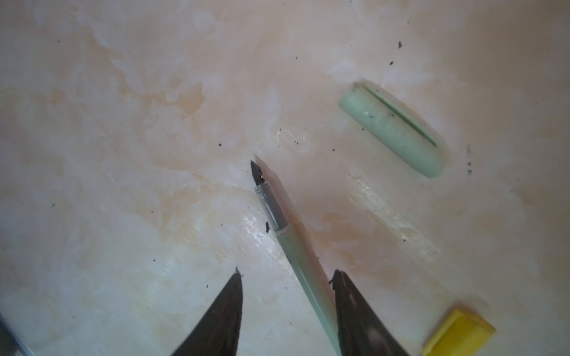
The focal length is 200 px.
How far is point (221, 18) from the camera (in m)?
0.119
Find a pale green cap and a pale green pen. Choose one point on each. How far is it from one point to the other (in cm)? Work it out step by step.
Pale green cap: pixel (393, 129), depth ≈ 9.5 cm
Pale green pen: pixel (293, 246), depth ≈ 11.3 cm
Gap across the image ≈ 7.6 cm
Depth gap = 11.3 - 9.5 = 1.8 cm
Straight-line distance = sqrt(gap across the image^2 + depth gap^2) = sqrt(7.6^2 + 1.8^2) = 7.8 cm
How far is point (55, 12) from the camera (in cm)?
14.2
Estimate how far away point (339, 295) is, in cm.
8.5
